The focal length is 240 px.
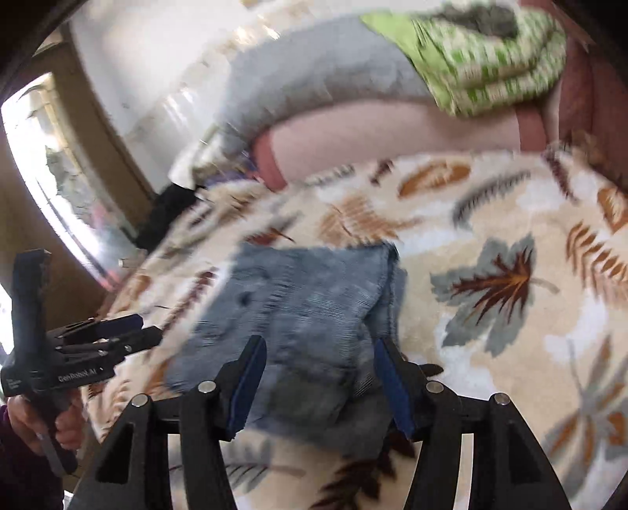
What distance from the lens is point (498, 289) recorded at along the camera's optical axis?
194 millimetres

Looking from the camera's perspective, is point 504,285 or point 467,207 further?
point 467,207

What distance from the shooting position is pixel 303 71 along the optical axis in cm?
41.5

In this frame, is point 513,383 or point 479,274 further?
point 479,274

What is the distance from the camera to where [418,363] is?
0.185 metres

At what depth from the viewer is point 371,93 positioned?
0.416 metres

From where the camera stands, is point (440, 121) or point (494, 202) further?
point (440, 121)

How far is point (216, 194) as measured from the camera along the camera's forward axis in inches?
26.85

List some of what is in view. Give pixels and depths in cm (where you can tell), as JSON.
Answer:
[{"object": "window", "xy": [51, 165]}, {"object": "pants", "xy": [298, 297], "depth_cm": 23.9}]

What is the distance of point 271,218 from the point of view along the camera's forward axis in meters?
0.494

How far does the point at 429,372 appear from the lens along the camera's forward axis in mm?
175

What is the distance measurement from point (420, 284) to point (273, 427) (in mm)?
198

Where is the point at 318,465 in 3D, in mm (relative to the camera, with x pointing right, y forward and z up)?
(0, 148, -149)

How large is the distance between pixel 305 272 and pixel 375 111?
17.21 inches

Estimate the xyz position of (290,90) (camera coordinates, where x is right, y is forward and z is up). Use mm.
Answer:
(-66, 447, 448)

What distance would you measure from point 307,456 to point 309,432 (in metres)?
0.032

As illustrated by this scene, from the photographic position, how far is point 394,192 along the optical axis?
1.270 ft

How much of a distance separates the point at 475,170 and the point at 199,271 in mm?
578
